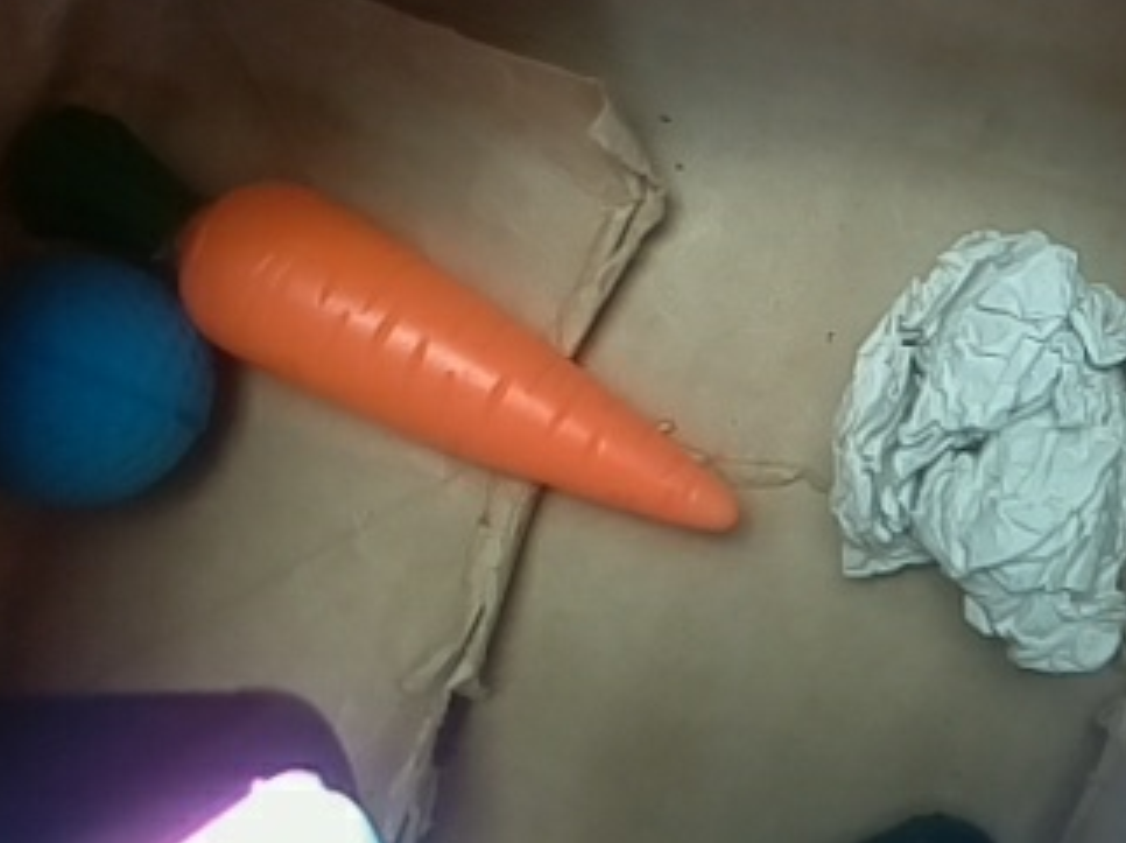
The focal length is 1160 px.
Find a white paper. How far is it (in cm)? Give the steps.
Location: (1008, 435)
Opposite edges: (962, 598), (1055, 243)
Span in the image = sqrt((1055 - 962)^2 + (598 - 243)^2) = 367 px
Physical span ≈ 5.1 cm
Distance from the camera = focal length * physical span / span in the image = 1160 * 5.1 / 367 = 16.1 cm
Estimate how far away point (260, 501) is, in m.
0.197
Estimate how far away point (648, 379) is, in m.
0.195
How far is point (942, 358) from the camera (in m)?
0.160
